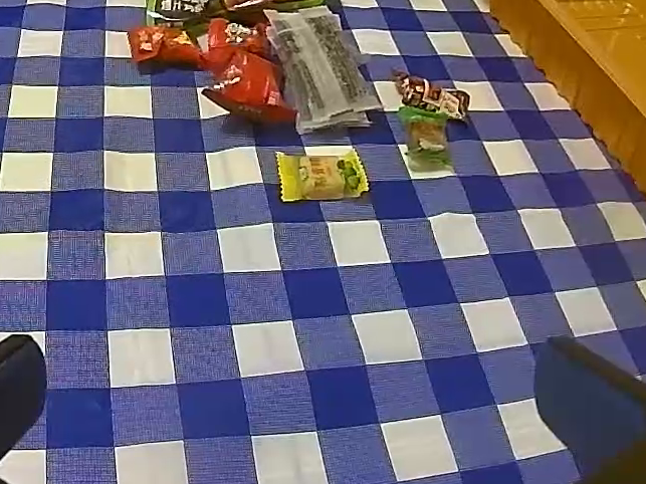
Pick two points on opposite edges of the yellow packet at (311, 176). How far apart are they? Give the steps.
Physical size ≈ 4.7 cm
Edge pixels: (279, 179), (366, 171)
Size in the image = sqrt((366 - 279)^2 + (179 - 171)^2) = 87 px
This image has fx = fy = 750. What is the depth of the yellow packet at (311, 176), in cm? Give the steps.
Distance = focal length * physical size / size in the image = 750 * 4.7 / 87 = 40.5 cm
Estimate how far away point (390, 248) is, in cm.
36.9
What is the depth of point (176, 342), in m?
0.315
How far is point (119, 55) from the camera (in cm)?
45.1
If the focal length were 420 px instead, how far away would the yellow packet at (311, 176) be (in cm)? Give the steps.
Distance = focal length * physical size / size in the image = 420 * 4.7 / 87 = 22.7 cm
